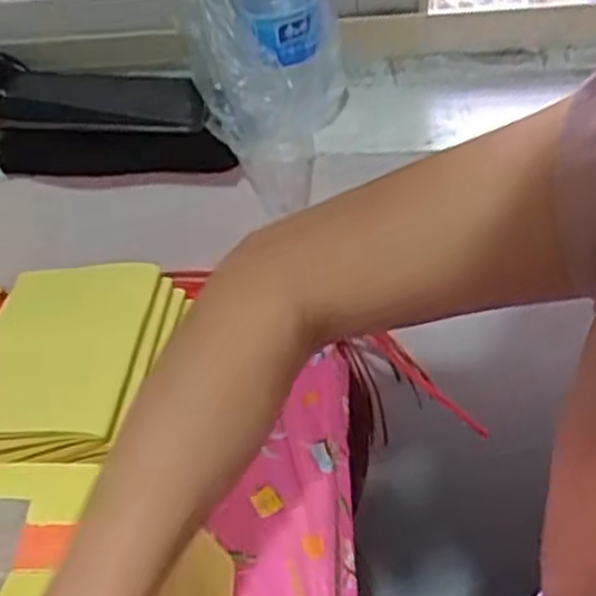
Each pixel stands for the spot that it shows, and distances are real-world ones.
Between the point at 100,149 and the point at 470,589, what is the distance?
809 millimetres

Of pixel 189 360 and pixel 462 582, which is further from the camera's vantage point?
pixel 462 582

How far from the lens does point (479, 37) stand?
67.8cm

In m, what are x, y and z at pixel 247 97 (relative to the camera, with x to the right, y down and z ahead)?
(-0.038, -0.150, 0.611)

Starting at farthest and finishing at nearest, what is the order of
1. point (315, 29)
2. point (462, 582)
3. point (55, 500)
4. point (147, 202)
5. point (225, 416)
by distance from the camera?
1. point (462, 582)
2. point (147, 202)
3. point (315, 29)
4. point (55, 500)
5. point (225, 416)

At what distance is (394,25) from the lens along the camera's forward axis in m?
0.671

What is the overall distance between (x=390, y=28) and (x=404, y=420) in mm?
380

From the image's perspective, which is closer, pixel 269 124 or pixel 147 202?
pixel 269 124

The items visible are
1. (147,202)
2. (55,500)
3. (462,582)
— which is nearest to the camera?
(55,500)

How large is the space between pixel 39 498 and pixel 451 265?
0.258 m

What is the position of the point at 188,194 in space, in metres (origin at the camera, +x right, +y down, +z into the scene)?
(-0.091, -0.086, 0.676)

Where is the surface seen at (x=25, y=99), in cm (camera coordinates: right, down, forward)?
(-25.2, -18.3, 74.7)

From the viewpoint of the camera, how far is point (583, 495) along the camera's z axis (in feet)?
1.198

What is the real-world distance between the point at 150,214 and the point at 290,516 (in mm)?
288

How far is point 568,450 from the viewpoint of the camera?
36.2 centimetres

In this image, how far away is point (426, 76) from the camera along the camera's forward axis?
693 mm

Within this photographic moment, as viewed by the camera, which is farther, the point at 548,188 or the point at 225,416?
the point at 225,416

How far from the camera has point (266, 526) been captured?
1.843 ft

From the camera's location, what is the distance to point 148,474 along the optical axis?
312 mm

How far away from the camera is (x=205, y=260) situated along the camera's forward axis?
74.2cm

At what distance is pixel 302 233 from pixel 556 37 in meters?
0.415

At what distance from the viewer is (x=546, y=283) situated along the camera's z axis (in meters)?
0.330

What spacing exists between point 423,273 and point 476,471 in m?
0.626
